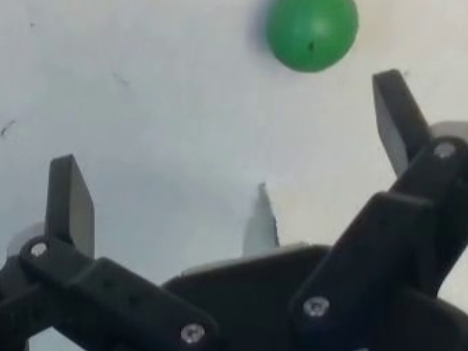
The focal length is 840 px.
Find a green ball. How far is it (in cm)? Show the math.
Pixel: (312, 17)
Endpoints: (266, 25), (357, 25)
Size in pixels = 357 - 266 = 91 px
Physical size ≈ 4.2 cm
Depth = focal length * physical size / size in pixels = 840 * 4.2 / 91 = 38.8 cm
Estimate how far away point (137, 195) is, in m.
0.524
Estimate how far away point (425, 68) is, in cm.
44.5
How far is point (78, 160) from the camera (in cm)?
51.1
